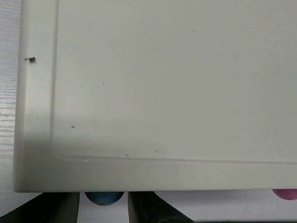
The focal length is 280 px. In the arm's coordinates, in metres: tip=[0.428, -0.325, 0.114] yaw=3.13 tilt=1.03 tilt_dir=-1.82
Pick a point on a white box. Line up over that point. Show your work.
White box: pixel (176, 79)
Going straight down, the gripper lands at: (102, 178)
Error right in the picture ≈ 0.003 m
Error up in the picture ≈ 0.033 m
Picture right, in the arm's axes = (cos(yaw), sin(yaw)) = (cos(3.13), sin(3.13)) = (-1.000, 0.012)
Picture up, in the arm's axes = (-sin(yaw), cos(yaw)) = (-0.012, -1.000)
Move = error right * picture right + error up * picture up = 0.003 * (-1.000, 0.012) + 0.033 * (-0.012, -1.000) = (-0.003, -0.033) m
New position = tip + move = (0.428, -0.325) + (-0.003, -0.033) = (0.425, -0.358) m
Distance to move = sqrt((-0.003)^2 + (-0.033)^2) = 0.033 m
Lined up already (within 0.02 m)? 0.033 >= 0.02, so no
